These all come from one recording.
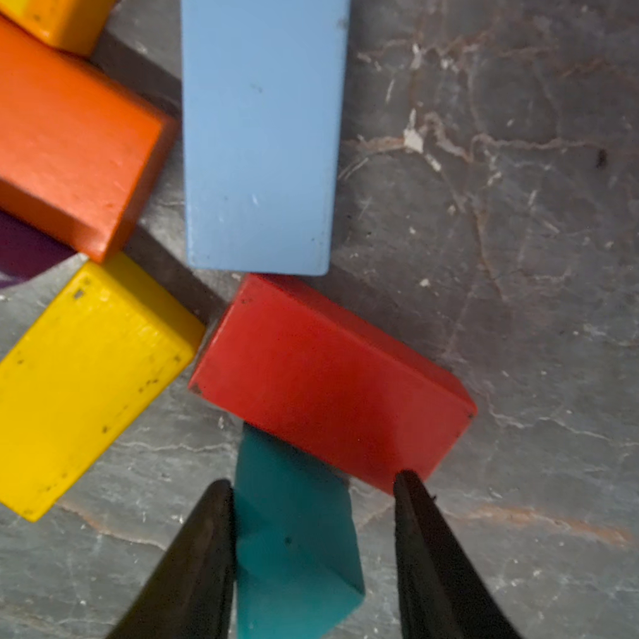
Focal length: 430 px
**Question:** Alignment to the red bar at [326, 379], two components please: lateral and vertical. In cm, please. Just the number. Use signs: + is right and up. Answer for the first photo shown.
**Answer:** [0.2, 2.7]

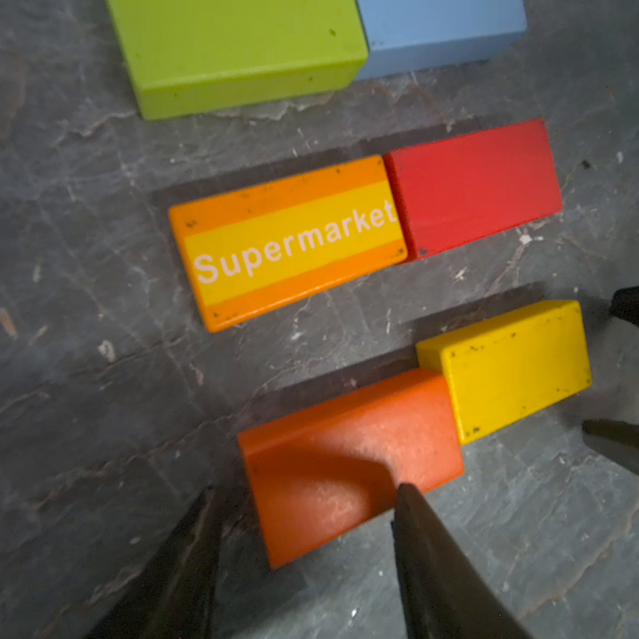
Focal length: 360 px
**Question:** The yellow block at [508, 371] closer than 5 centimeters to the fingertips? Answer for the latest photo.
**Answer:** no

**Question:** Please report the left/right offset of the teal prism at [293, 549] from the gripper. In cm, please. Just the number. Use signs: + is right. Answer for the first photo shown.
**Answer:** -0.4

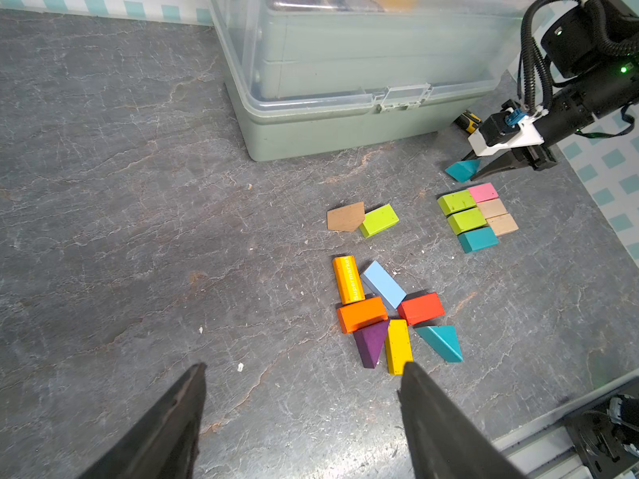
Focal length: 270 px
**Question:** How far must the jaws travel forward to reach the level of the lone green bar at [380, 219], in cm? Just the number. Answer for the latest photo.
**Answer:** 30.2

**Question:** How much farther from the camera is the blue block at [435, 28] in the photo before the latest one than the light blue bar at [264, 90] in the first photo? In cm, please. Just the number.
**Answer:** 2.7

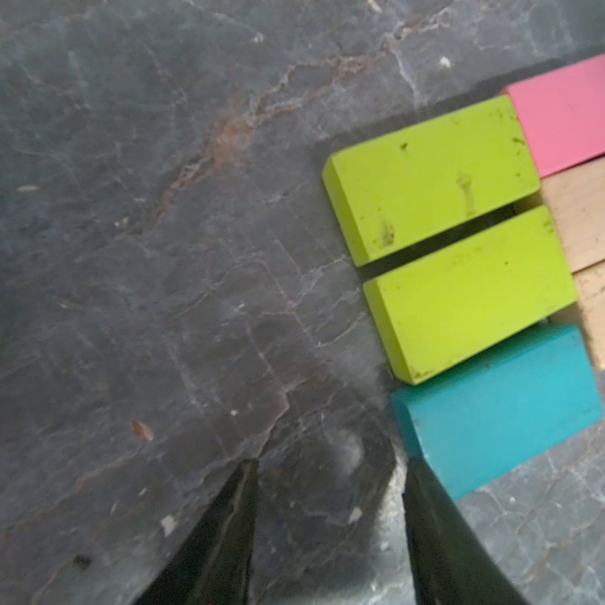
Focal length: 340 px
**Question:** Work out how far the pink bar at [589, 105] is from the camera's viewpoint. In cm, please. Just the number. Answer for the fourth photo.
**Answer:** 11.0

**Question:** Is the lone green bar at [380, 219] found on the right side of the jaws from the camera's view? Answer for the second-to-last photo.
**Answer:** yes

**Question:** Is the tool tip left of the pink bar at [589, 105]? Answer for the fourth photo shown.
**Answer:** yes

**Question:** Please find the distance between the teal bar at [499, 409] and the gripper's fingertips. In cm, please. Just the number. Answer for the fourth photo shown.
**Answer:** 5.3

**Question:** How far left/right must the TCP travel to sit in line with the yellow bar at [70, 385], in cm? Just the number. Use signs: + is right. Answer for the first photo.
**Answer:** -5.3

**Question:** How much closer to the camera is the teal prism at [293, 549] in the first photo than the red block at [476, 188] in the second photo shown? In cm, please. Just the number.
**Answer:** 2.4

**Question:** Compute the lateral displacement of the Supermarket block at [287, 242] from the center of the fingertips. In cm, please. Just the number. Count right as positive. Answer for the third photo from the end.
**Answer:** -0.5

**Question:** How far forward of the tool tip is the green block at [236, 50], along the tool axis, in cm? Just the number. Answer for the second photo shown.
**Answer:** 3.9

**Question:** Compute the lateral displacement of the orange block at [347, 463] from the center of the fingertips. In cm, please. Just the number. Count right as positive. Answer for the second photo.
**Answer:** 1.1

